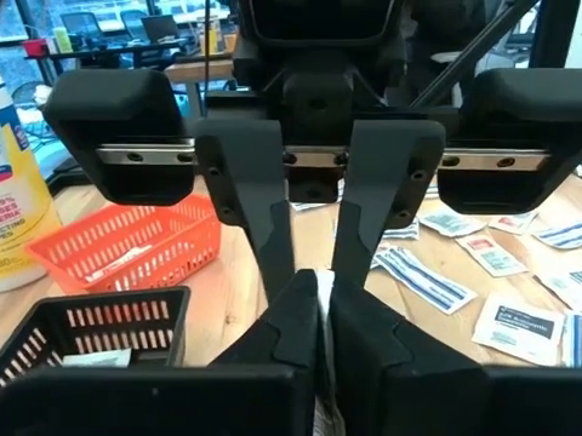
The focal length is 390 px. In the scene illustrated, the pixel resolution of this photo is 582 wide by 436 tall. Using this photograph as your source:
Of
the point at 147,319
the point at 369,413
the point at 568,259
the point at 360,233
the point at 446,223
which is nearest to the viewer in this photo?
the point at 369,413

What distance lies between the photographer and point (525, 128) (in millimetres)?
137

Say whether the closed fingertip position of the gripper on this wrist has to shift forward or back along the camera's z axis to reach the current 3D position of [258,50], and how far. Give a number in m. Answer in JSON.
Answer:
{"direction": "forward", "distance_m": 0.027}

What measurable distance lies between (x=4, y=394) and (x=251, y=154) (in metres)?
0.10

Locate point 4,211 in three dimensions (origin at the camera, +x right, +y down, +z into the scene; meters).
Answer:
(-0.266, -0.006, 0.356)

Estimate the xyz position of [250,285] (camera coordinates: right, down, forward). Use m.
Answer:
(-0.038, 0.063, 0.365)

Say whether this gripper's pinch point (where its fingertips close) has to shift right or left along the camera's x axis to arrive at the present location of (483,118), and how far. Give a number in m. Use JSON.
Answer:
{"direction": "right", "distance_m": 0.057}

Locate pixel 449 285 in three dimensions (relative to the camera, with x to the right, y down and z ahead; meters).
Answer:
(0.136, 0.058, 0.340)

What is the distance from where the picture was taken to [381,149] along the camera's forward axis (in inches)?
4.97

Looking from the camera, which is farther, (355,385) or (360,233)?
(360,233)

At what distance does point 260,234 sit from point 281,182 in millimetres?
18

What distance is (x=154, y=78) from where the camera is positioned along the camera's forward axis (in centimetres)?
13.6

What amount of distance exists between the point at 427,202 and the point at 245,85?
37.9cm

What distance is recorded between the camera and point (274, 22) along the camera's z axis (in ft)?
0.41

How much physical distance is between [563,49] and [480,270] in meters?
0.37

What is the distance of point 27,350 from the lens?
25.7 centimetres

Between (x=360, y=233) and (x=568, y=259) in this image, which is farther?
(x=568, y=259)

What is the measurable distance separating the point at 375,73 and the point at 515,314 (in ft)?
0.82

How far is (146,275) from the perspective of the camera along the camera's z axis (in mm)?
330

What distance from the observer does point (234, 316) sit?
329 mm

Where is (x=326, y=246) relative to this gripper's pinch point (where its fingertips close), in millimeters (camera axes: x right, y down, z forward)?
(29, 10, 301)

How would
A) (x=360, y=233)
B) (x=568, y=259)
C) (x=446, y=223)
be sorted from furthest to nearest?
(x=446, y=223), (x=568, y=259), (x=360, y=233)

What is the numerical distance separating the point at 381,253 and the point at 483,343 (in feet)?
0.42

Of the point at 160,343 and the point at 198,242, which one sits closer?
the point at 160,343

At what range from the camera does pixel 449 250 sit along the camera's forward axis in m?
0.39

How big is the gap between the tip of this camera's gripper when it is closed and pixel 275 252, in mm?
20

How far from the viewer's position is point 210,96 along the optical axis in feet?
0.46
